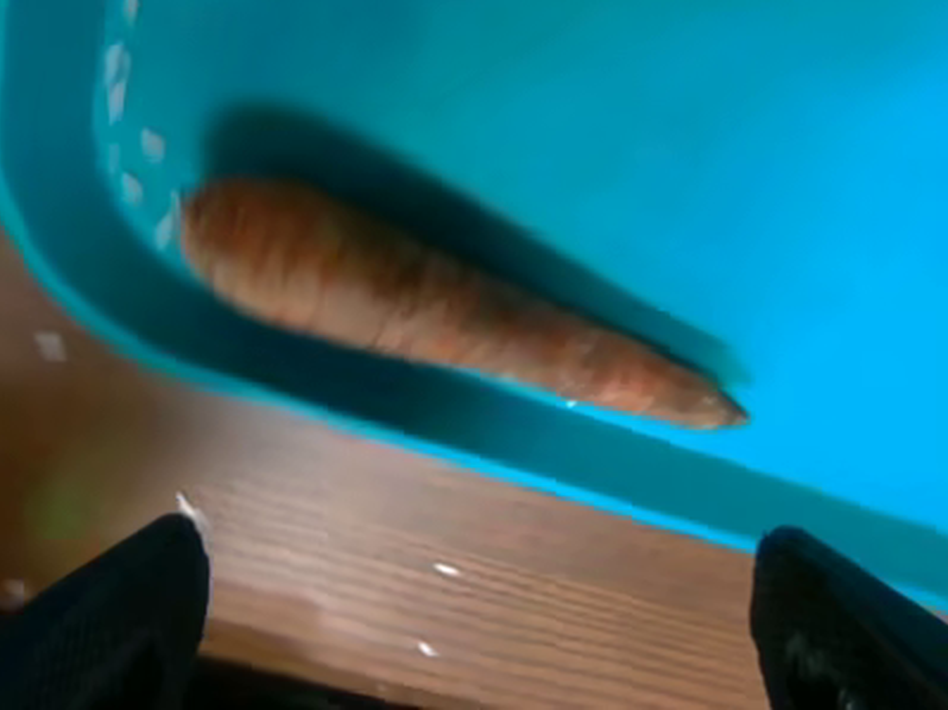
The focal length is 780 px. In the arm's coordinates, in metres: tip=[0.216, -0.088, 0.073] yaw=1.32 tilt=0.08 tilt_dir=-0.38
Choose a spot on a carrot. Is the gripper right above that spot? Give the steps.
Carrot: at (431, 302)
Where the gripper would land: (482, 297)
Error right in the picture ~ -0.009 m
Error up in the picture ~ 0.001 m
Picture right, in the arm's axes = (cos(yaw), sin(yaw)) = (cos(1.32), sin(1.32)) = (0.248, 0.969)
Picture up, in the arm's axes = (-sin(yaw), cos(yaw)) = (-0.969, 0.248)
Move = error right * picture right + error up * picture up = -0.009 * (0.248, 0.969) + 0.001 * (-0.969, 0.248) = (-0.003, -0.008) m
New position = tip + move = (0.216, -0.088) + (-0.003, -0.008) = (0.213, -0.096) m
Length of the move = sqrt((-0.003)**2 + (-0.008)**2) = 0.009 m
Lined up (within 0.02 m)? 0.009 < 0.02, so yes
